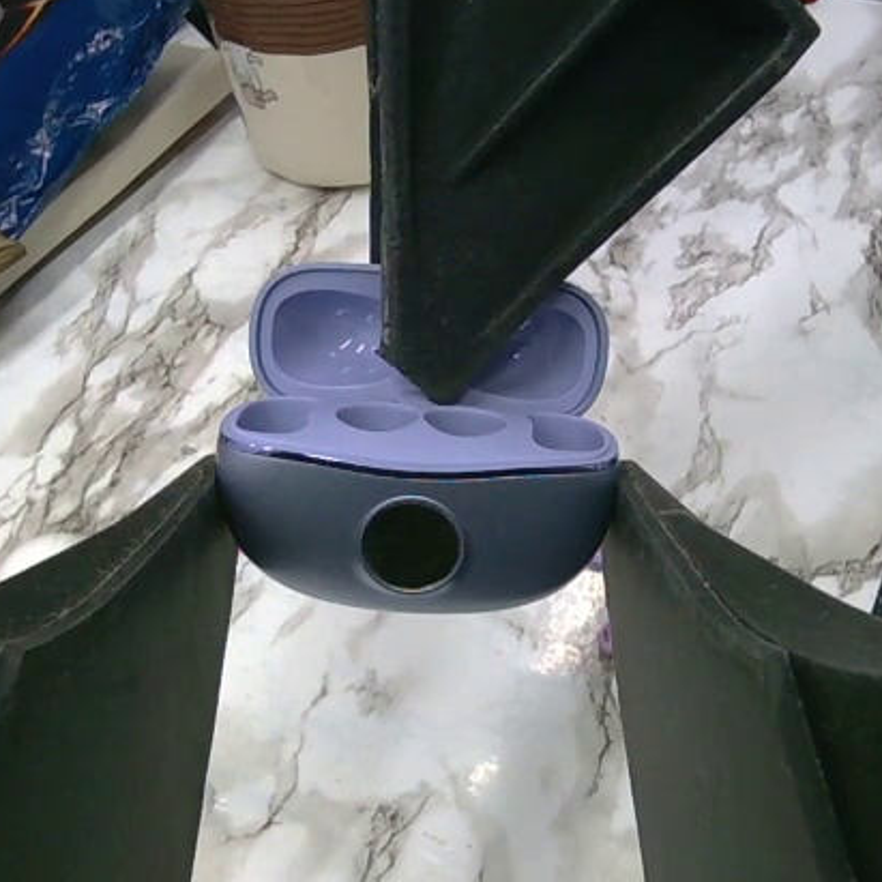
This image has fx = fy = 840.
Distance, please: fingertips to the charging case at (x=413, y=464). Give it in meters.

From the end effector fingertips to the charging case at (x=413, y=464) it is 0.028 m.

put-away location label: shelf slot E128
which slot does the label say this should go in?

E128

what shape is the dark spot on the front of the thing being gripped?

round

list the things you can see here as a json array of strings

["open case with a purple inside", "cup with a brown band", "shiny blue package", "marbled surface", "dark gripper fingers"]

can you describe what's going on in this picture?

a dark gripper is holding an open earbud-style case by its sides over a white marbled surface, while another dark pointed piece reaches in from above near the open lid. a cream cup with a brown ribbed band and a shiny blue package sit toward the top left.

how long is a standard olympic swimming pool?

50 meters

